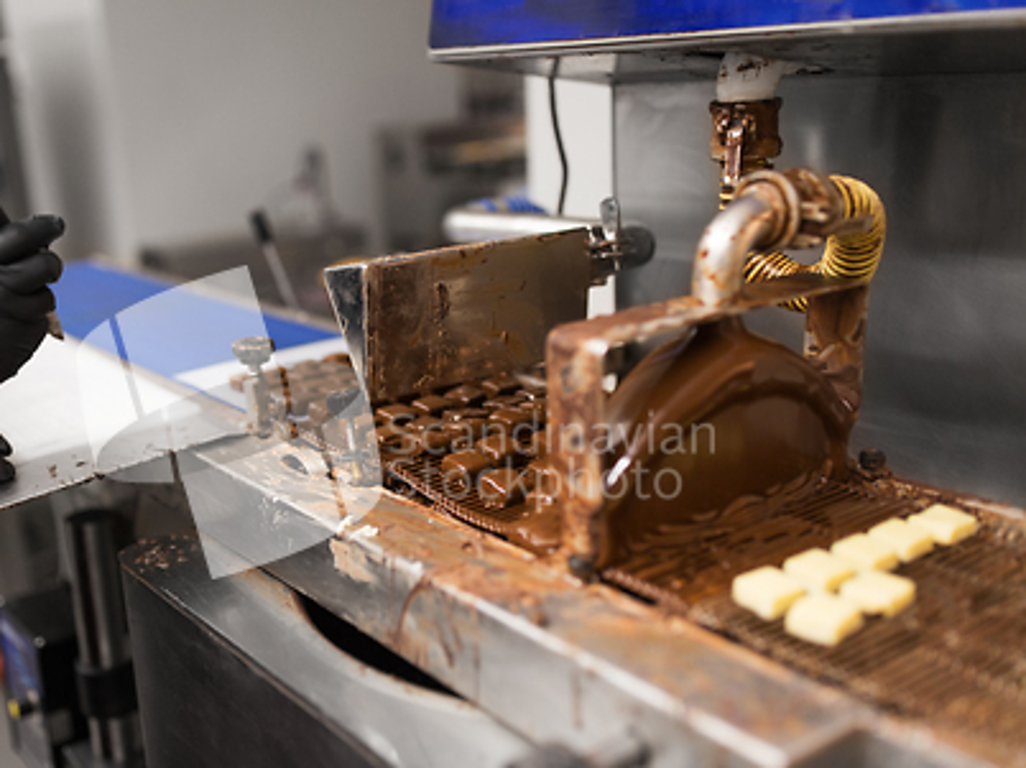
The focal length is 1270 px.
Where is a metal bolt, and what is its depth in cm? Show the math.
Position in the image: (256, 381)
Edge pixels: (251, 338), (259, 435)
Size in the image = √((259 − 251)² + (435 − 338)²) = 97 px
Physical size ≈ 7.7 cm
Distance = focal length × physical size ÷ size in the image = 1270 × 7.7 ÷ 97 = 100.8 cm
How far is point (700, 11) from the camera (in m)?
0.86
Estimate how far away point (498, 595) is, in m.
0.75
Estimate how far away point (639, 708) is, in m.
0.67
